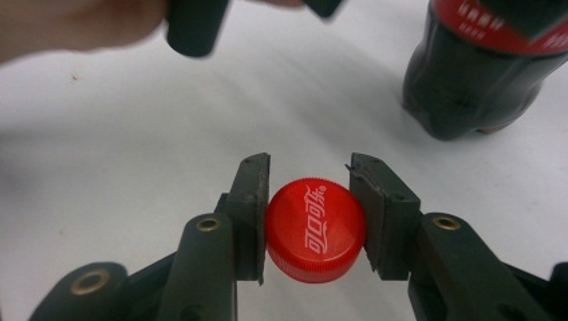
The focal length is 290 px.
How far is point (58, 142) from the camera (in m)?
0.197
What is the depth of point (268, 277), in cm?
13.9
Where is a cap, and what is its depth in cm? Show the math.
Pixel: (316, 229)
Opposite edges: (315, 178), (315, 282)
Size in the image = 282 - 178 = 104 px
Real size ≈ 3.0 cm
Depth = focal length * real size / size in the image = 290 * 3.0 / 104 = 8.4 cm
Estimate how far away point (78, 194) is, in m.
0.175
